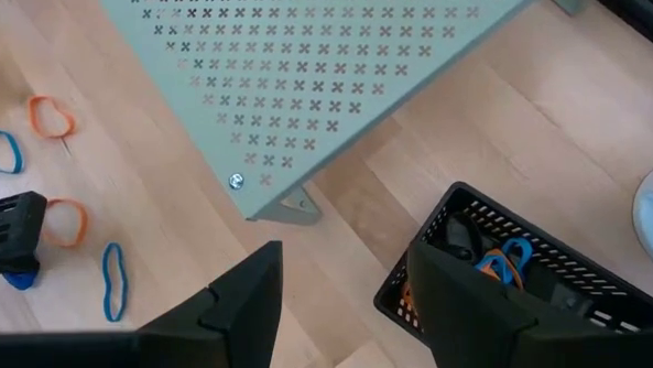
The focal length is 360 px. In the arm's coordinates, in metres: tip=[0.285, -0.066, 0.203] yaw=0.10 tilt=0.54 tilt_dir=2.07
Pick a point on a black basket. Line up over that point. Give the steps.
Black basket: at (568, 280)
Spot straight below the gripper: (385, 249)
Offset right in the picture ≈ 0.140 m
Offset up in the picture ≈ -0.024 m
Picture right, in the arm's axes = (cos(yaw), sin(yaw)) = (cos(0.10), sin(0.10)) = (0.995, 0.100)
Picture up, in the arm's axes = (-sin(yaw), cos(yaw)) = (-0.100, 0.995)
Move = offset right × picture right + offset up × picture up = 0.140 × (0.995, 0.100) + (-0.024) × (-0.100, 0.995) = (0.142, -0.010) m
New position = tip + move = (0.285, -0.066) + (0.142, -0.010) = (0.427, -0.076) m
Distance to move = √(0.142² + (-0.010)²) = 0.142 m
Lined up to begin with (within 0.02 m)? 0.142 ≥ 0.02, so no
